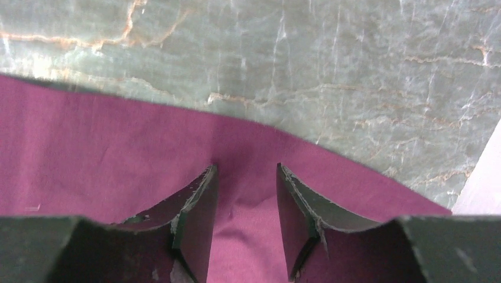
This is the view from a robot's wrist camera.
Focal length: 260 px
To line the gripper up with the purple cloth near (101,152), it needs to move 3.0 in left.
